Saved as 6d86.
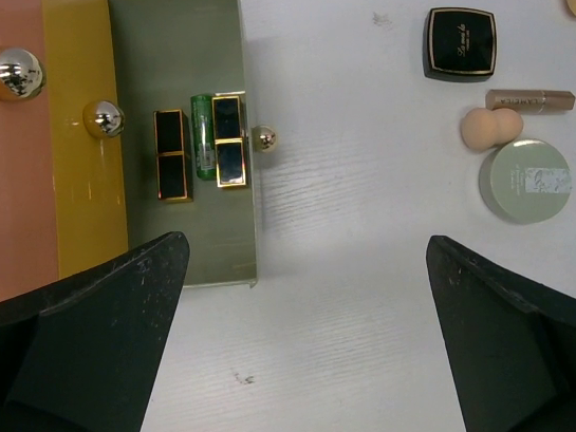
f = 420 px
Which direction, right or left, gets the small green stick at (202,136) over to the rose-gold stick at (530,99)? right
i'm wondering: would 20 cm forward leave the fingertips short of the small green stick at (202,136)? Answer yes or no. no
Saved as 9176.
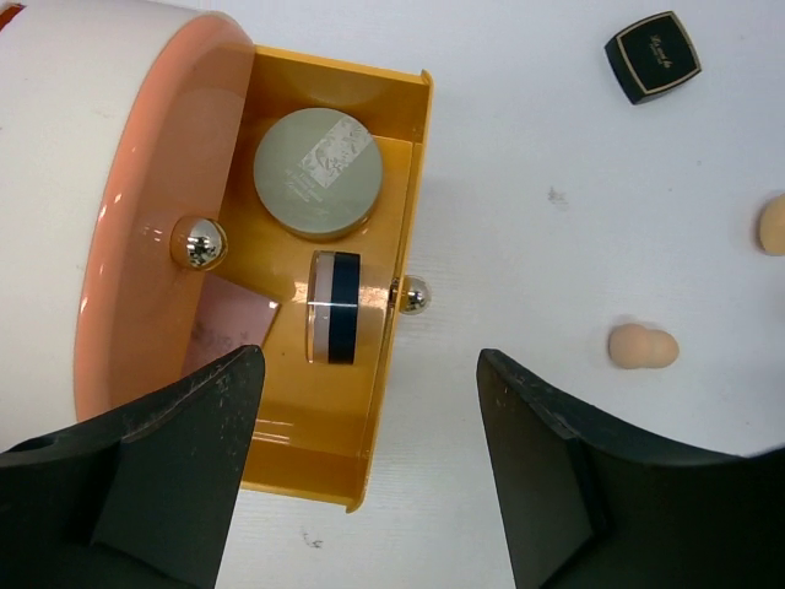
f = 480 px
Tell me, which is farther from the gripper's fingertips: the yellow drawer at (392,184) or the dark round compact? the yellow drawer
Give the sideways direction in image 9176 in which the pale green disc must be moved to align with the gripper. right
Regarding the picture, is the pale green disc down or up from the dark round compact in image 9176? up
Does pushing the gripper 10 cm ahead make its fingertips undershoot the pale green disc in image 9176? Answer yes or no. yes
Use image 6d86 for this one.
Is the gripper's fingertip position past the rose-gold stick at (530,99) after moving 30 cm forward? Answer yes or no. yes
